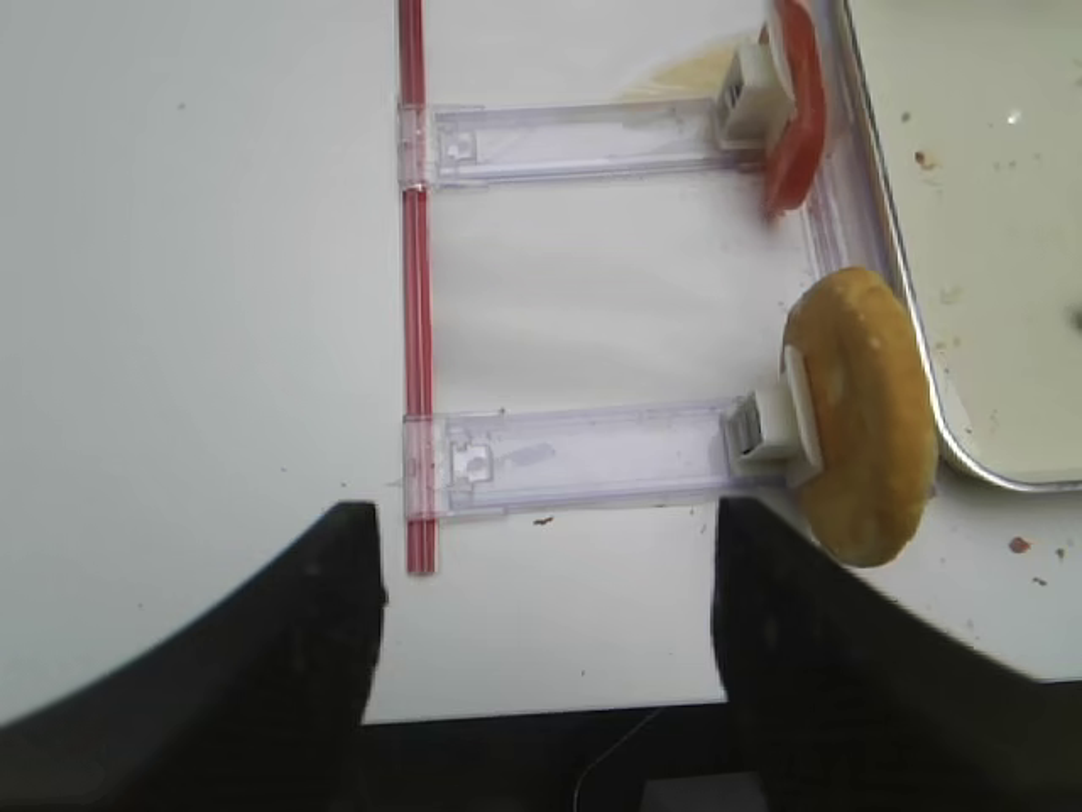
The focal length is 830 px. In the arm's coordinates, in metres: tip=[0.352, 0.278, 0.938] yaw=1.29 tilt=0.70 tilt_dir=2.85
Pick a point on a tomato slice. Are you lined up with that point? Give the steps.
Tomato slice: at (810, 109)
Where the gripper would land, going straight down: (538, 610)
Error right in the image: about 0.097 m
Error up in the image: about 0.169 m
Image right, in the arm's axes = (cos(yaw), sin(yaw)) = (cos(1.29), sin(1.29)) = (0.277, 0.961)
Image up, in the arm's axes = (-sin(yaw), cos(yaw)) = (-0.961, 0.277)
Move = error right * image right + error up * image up = 0.097 * (0.277, 0.961) + 0.169 * (-0.961, 0.277) = (-0.136, 0.140) m
Goal = tip + move = (0.352, 0.278) + (-0.136, 0.140) = (0.216, 0.418) m
Distance to move = sqrt((-0.136)^2 + 0.140^2) = 0.195 m
Lined up (within 0.02 m)? 0.195 >= 0.02, so no
